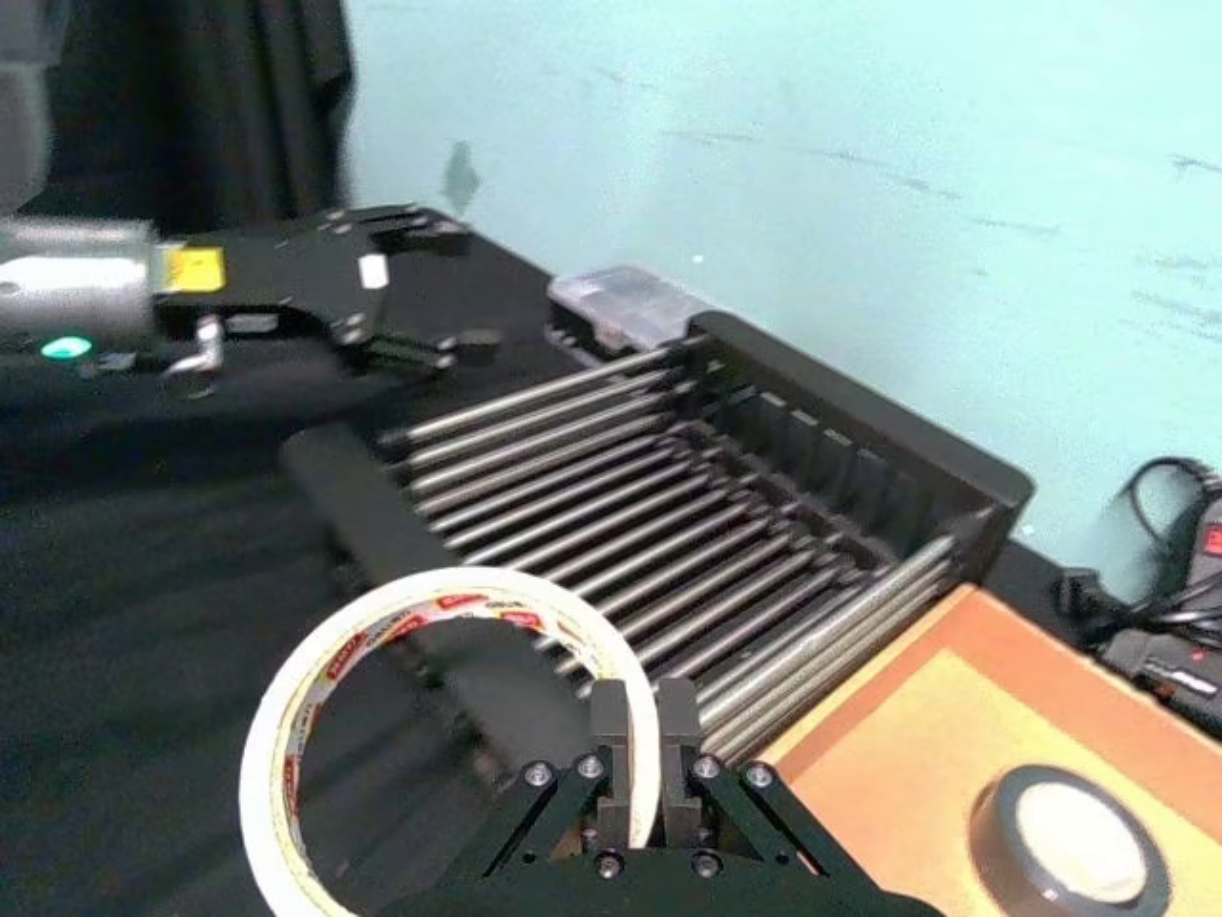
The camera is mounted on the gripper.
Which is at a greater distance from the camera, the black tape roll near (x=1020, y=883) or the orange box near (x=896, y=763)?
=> The orange box lies farther out.
